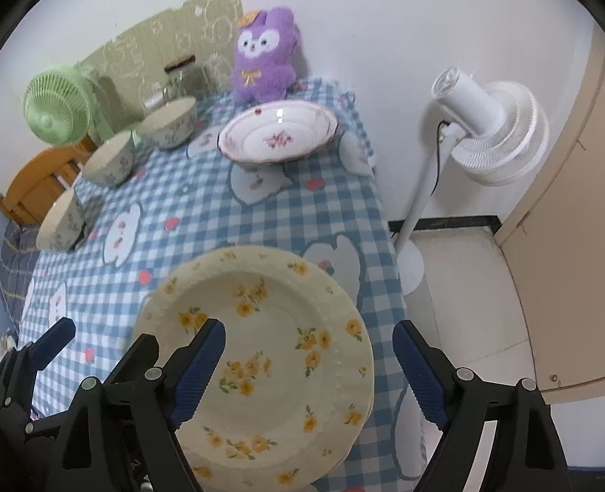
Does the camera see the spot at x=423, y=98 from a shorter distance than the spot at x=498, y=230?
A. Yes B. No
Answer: A
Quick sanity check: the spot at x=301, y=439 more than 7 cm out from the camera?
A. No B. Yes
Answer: B
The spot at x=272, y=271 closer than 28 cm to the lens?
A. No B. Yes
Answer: B
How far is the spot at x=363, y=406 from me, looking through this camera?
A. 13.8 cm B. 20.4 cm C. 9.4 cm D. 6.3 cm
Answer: A
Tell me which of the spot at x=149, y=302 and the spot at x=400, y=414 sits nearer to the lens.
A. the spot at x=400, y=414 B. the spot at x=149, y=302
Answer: A
